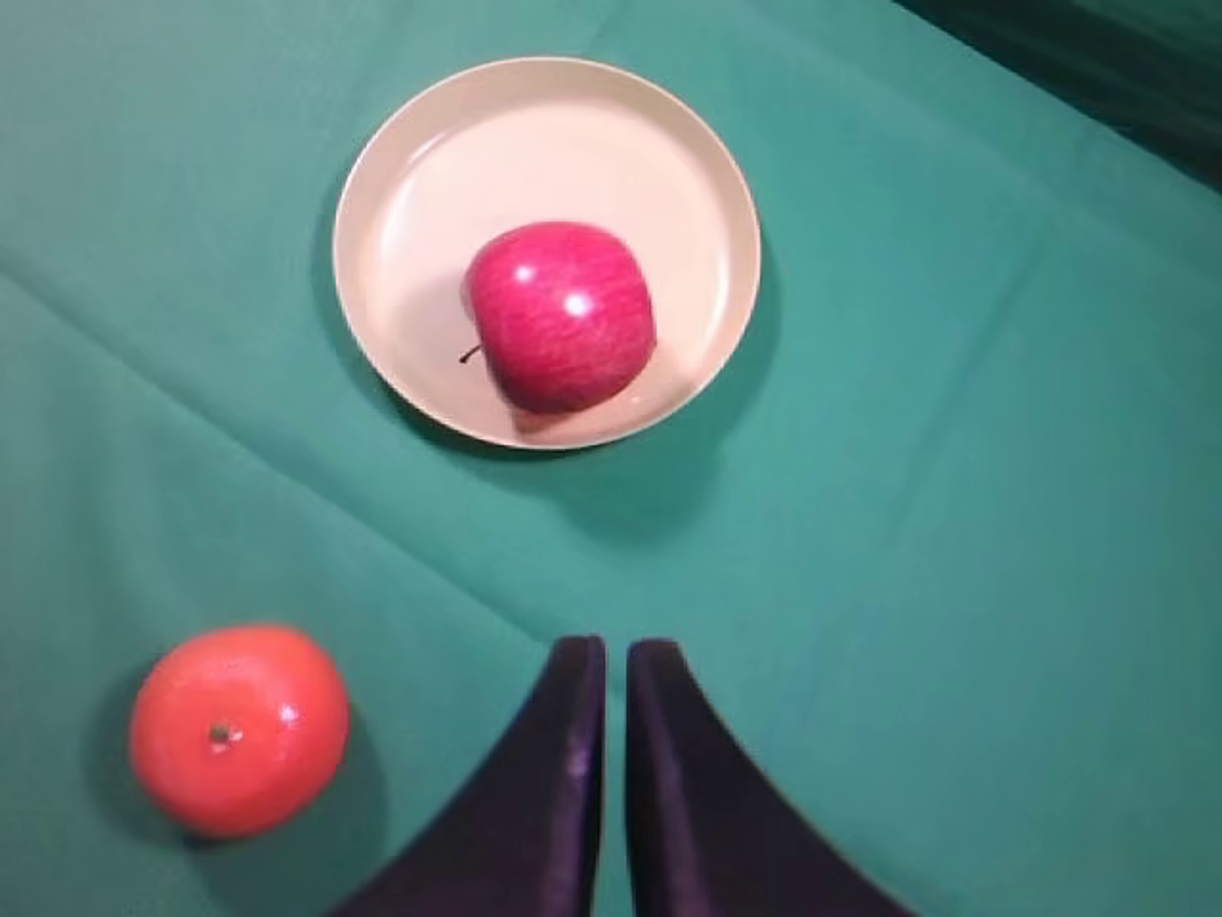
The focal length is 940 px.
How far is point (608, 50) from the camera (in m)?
0.436
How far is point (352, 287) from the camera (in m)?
0.384
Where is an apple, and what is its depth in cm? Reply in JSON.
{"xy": [560, 316], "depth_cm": 34.6}
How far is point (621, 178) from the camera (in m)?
0.414
